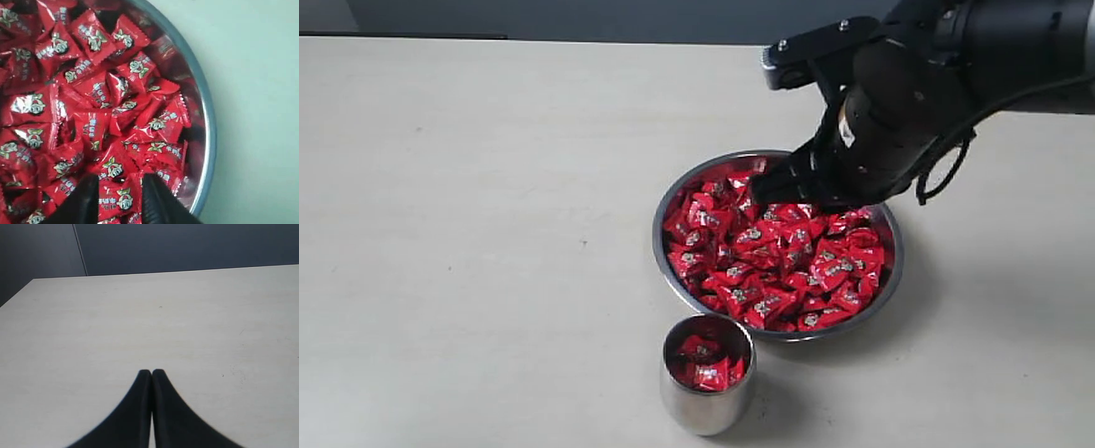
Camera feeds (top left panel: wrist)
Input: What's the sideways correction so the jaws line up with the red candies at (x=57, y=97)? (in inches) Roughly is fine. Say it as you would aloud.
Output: Left two inches
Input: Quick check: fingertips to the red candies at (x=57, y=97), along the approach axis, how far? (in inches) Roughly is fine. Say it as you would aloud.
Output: Four inches
